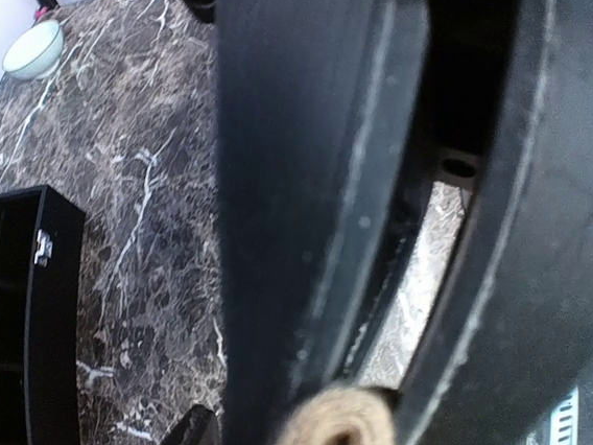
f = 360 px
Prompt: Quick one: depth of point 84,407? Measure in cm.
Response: about 27.8 centimetres

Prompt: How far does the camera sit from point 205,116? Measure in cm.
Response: about 39.2 centimetres

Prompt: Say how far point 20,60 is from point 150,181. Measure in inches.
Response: about 13.3 inches

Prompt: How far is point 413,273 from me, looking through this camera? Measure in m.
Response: about 0.320 metres

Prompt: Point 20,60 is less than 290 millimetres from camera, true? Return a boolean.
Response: false

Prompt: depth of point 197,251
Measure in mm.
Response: about 334 millimetres

